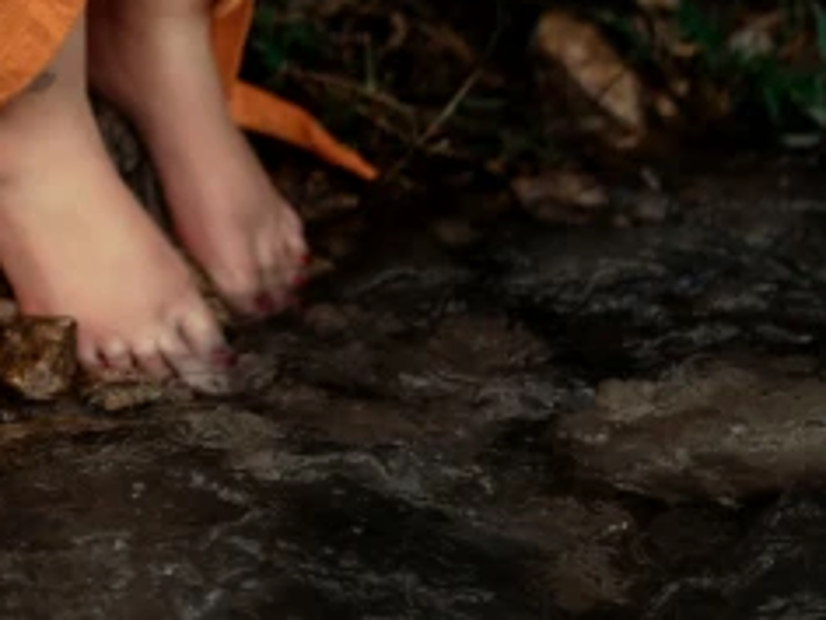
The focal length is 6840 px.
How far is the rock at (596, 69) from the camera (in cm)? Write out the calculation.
Opposite edges: (542, 14), (645, 134)
Actual span ~ 9.6 cm
Apparent span = sqrt((645 - 542)**2 + (134 - 14)**2) = 158 px
Distance = focal length * actual span / apparent span = 6840 * 9.6 / 158 = 415.6 cm
